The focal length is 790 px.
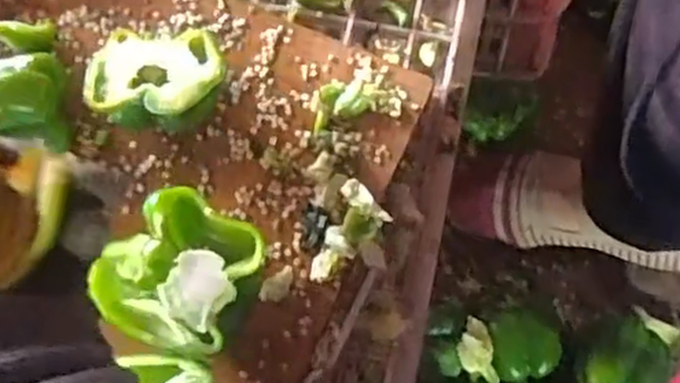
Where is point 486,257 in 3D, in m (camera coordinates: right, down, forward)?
(0.139, 0.062, 0.741)

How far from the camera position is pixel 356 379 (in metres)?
0.464

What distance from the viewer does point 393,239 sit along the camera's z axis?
48.1 centimetres

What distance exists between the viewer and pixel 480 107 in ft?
2.511

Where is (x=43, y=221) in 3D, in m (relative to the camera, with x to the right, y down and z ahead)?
(-0.097, 0.010, 0.258)

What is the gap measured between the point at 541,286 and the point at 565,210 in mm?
82

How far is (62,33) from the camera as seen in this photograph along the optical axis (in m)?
0.505

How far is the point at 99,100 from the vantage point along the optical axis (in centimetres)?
44.2

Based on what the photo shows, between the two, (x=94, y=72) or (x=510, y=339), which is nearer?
(x=94, y=72)

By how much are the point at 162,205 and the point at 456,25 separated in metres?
0.234

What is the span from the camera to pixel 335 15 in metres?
0.525

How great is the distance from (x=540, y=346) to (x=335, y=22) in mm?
335

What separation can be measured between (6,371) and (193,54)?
0.874 ft

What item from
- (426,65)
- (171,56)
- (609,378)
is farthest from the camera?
(609,378)

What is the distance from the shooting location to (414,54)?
52.0cm

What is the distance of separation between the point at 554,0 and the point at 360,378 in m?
0.377

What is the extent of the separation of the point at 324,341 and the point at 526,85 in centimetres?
40.4

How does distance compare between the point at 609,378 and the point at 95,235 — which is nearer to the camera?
the point at 95,235

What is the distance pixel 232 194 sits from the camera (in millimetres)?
472

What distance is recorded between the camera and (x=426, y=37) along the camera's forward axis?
1.710ft

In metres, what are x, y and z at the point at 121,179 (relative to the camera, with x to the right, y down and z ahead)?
(-0.132, -0.007, 0.473)

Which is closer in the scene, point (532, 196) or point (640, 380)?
point (640, 380)

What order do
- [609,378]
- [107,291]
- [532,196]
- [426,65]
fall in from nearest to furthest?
[107,291] < [426,65] < [609,378] < [532,196]
